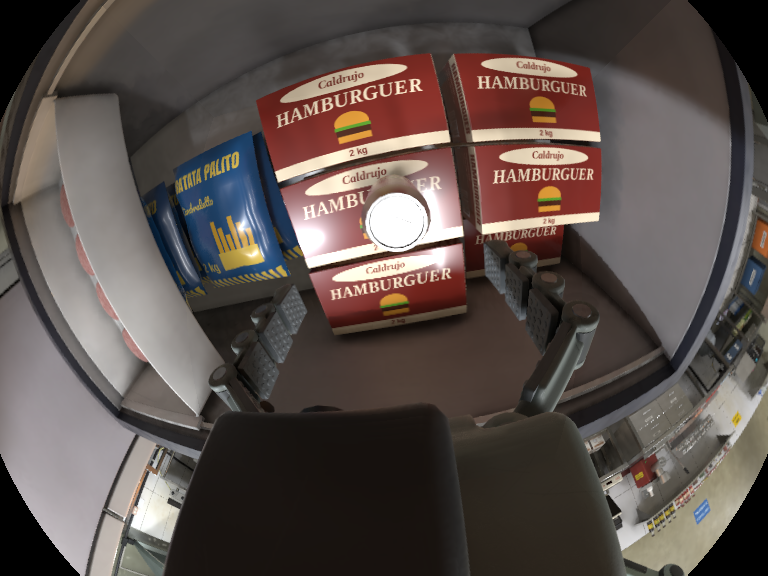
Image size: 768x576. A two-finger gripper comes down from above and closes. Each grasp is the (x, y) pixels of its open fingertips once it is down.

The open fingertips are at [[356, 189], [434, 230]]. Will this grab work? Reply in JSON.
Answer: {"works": true}

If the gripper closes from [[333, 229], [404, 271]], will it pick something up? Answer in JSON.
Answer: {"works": false, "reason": "misses"}

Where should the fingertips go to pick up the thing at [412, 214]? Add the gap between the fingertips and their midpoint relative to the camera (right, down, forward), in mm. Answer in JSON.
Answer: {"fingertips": [[352, 218], [438, 206]], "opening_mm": 87, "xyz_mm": [11, -76, 242]}

